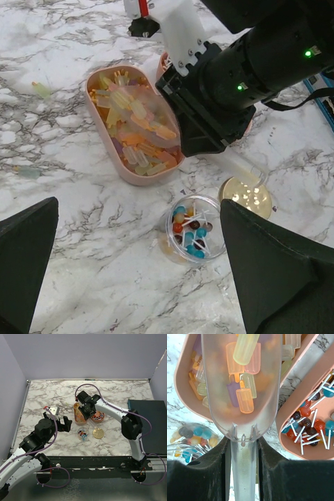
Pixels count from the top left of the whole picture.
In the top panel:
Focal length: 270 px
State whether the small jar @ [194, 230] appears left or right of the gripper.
right
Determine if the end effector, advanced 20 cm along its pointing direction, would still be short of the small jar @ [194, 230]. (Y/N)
N
